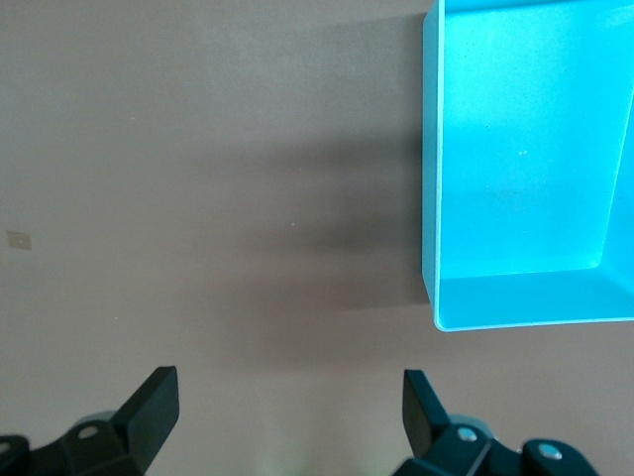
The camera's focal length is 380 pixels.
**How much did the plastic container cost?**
Can't tell from a photo.

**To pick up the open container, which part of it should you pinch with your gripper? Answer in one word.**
Rim

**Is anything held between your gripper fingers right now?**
No, there is nothing between them.

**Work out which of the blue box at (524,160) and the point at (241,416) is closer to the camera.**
blue box at (524,160)

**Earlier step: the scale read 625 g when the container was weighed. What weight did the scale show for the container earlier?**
The scale showed 625 g.

